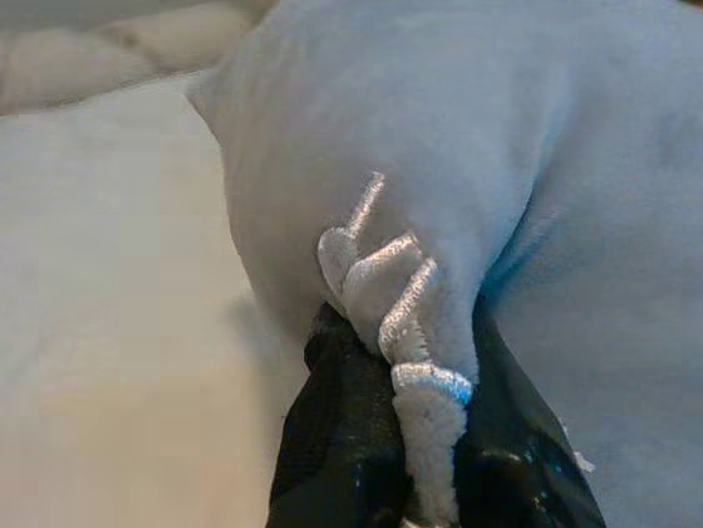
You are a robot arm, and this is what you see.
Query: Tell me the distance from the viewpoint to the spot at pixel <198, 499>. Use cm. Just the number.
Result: 29.7
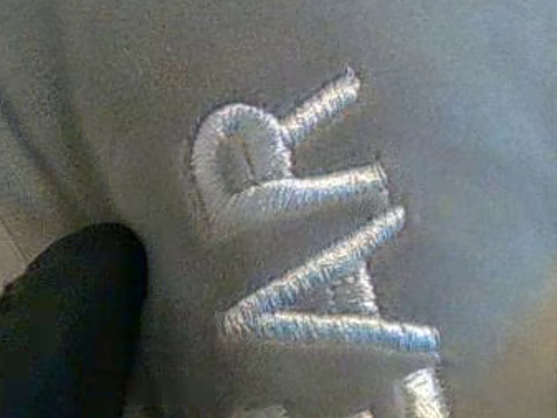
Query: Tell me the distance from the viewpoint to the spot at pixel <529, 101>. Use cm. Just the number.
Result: 9.2
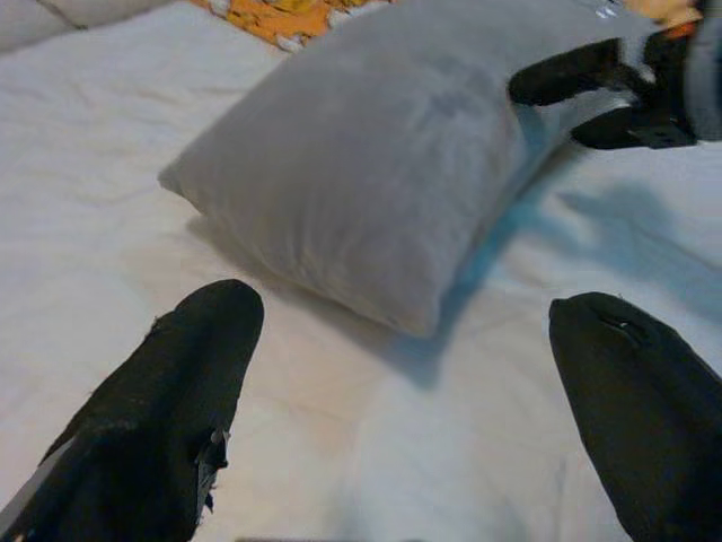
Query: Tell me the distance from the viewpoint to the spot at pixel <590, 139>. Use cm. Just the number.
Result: 32.0
